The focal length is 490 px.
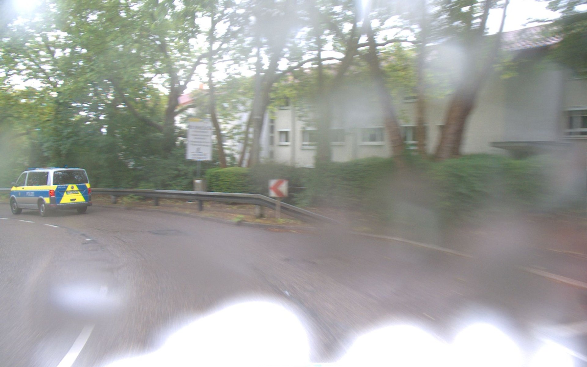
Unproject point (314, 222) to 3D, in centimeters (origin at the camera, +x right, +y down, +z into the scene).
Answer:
(46, 112, 1378)

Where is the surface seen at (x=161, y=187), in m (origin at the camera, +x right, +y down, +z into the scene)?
(-7.19, 0.38, 25.93)

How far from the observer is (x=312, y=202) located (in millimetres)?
17874

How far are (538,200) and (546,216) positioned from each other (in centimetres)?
45

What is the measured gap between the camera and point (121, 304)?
6367 millimetres

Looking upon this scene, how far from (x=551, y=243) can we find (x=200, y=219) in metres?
11.5

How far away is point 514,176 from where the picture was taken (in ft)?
39.0

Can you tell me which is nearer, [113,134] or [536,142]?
[536,142]

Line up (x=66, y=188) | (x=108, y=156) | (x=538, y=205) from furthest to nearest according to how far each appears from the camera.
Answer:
(x=108, y=156) → (x=66, y=188) → (x=538, y=205)

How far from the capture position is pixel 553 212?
12642mm

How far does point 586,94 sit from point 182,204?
19318 mm

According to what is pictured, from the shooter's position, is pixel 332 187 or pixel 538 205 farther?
pixel 332 187

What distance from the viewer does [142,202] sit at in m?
25.9

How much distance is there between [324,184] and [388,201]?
3.15 m

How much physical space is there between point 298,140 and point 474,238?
2679 cm

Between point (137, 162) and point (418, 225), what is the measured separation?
19.4 metres

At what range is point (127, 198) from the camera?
2290cm

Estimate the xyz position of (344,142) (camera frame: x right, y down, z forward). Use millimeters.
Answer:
(3130, -2471, 33437)

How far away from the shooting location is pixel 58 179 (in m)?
20.3

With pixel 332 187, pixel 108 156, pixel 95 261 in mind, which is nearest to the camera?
pixel 95 261

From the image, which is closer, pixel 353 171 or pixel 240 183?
pixel 353 171

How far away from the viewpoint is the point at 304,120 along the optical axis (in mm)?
30139

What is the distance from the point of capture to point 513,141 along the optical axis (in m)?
22.4
